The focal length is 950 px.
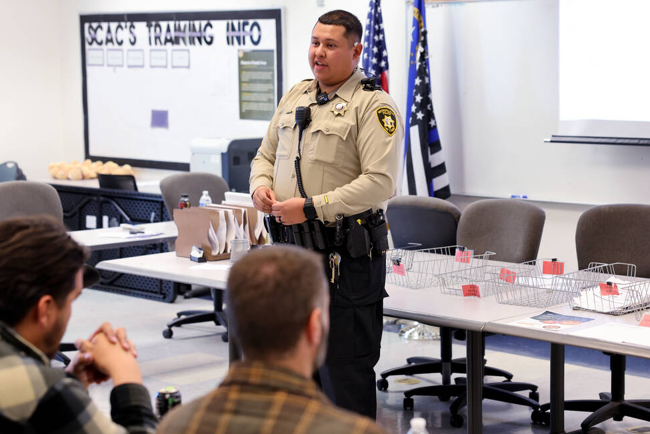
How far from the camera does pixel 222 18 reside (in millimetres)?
7408

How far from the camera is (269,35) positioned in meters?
7.15

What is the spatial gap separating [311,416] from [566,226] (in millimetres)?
4668

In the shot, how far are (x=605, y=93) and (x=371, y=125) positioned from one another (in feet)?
8.48

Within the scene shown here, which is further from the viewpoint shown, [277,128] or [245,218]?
[245,218]

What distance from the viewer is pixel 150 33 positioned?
795 cm

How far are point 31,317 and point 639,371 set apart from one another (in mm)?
4165

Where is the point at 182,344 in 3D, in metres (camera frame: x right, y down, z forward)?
(-0.87, 0.78, 5.76)

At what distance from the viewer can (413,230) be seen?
494 centimetres

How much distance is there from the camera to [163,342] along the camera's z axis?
5.82 m

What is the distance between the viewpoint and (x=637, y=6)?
5.26 metres

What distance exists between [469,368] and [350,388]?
50 centimetres

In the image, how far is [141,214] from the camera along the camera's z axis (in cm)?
711

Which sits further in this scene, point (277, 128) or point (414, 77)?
point (414, 77)

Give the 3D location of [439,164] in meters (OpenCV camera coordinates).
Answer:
(0.74, -0.34, 6.11)

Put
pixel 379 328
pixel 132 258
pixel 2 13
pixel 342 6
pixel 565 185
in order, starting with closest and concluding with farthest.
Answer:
pixel 379 328 → pixel 132 258 → pixel 565 185 → pixel 342 6 → pixel 2 13

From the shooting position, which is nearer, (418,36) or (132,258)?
(132,258)

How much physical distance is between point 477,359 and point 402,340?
2279 millimetres

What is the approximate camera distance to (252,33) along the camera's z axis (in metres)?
7.25

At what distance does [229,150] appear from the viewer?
22.5 ft

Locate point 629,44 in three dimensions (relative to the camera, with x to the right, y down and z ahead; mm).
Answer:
(1718, -974, 5337)

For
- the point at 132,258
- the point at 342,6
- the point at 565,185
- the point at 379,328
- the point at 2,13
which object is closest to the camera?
the point at 379,328

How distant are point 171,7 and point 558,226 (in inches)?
149
